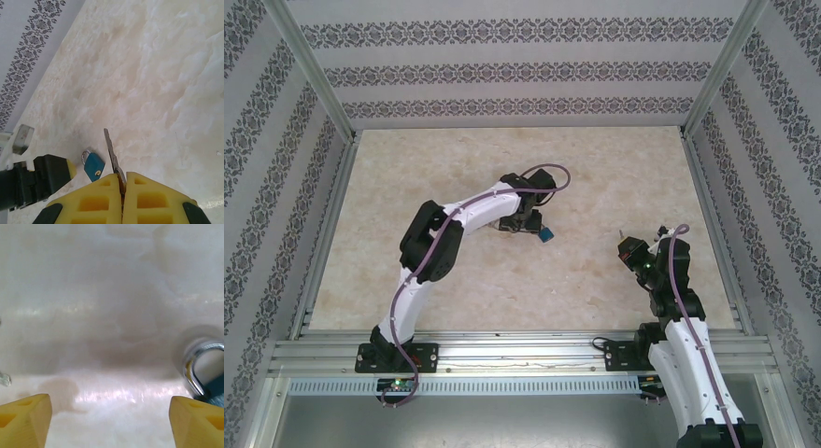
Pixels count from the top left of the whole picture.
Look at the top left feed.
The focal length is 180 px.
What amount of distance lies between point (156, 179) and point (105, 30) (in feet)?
1.012

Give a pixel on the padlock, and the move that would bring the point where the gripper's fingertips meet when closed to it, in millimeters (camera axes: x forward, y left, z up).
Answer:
(94,166), offset (215, 34, -55)

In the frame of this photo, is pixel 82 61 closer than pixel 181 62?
No

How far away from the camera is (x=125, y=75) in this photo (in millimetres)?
303

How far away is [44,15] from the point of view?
21.10 inches

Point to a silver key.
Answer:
[111, 151]

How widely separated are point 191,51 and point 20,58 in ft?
1.941

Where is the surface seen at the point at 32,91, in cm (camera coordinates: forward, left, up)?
(76.0, 32.5, 8.3)

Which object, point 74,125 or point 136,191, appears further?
point 74,125

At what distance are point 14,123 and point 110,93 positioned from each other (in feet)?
2.452

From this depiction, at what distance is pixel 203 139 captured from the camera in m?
0.183

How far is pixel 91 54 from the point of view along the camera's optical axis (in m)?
0.412

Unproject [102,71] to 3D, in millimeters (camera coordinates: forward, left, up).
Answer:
(363, 20, 79)

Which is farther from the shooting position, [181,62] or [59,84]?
[59,84]

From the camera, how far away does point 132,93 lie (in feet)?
0.924

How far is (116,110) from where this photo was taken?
0.305 m

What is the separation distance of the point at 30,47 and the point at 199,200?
2.067 feet

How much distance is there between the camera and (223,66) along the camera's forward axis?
0.181 m

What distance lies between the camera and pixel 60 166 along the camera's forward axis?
0.289 m
